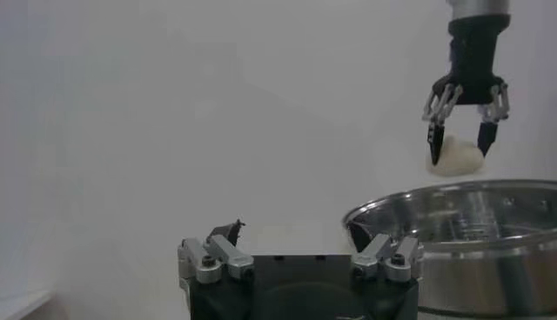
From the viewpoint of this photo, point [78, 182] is 0.63 meters away.
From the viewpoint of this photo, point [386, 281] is 0.15 meters away.
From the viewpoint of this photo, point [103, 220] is 0.65 meters away.
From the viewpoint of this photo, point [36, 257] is 0.64 meters away.
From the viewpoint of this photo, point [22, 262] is 0.64 meters away.
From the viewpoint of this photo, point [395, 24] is 0.67 meters away.
